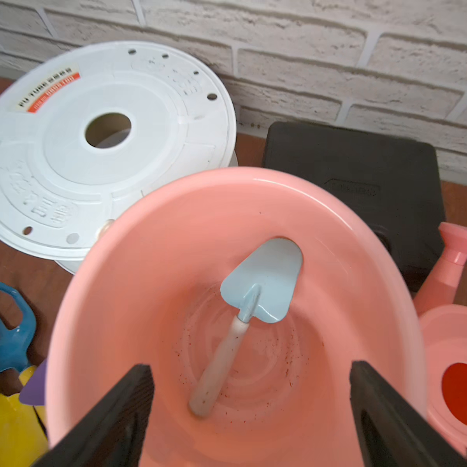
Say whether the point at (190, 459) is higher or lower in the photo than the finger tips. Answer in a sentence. The point at (190, 459) is lower in the photo.
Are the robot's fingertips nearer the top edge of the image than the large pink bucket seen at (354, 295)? No.
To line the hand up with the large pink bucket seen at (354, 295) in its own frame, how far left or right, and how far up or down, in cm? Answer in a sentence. To center the large pink bucket seen at (354, 295) on the tool axis, the gripper moves 7.9 cm right and 4.7 cm down.
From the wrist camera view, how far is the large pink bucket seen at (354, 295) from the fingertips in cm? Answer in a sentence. The gap between the jaw tips and the large pink bucket is about 13.5 cm.
